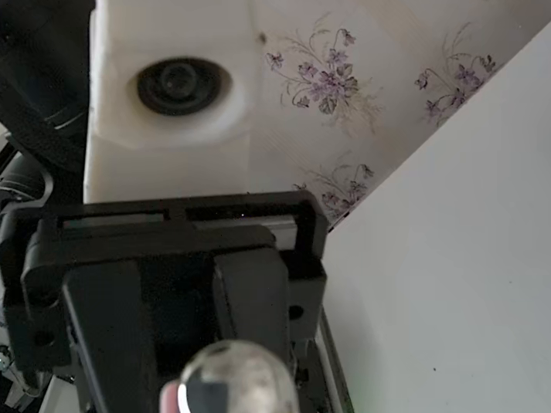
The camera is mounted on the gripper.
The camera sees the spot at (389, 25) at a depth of 665 millimetres.
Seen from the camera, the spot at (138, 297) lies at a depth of 135 millimetres.
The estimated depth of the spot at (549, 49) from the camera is 584 millimetres.
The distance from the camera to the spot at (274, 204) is 170 millimetres.
